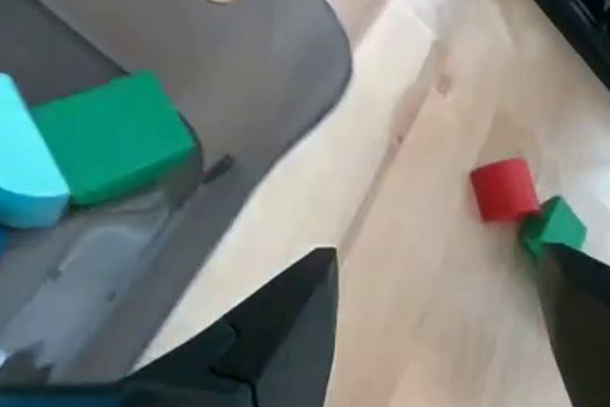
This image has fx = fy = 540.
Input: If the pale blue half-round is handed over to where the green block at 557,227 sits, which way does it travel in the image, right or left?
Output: right
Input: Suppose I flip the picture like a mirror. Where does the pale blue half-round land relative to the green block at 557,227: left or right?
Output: right
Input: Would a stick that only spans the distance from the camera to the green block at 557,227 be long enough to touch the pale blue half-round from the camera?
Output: yes
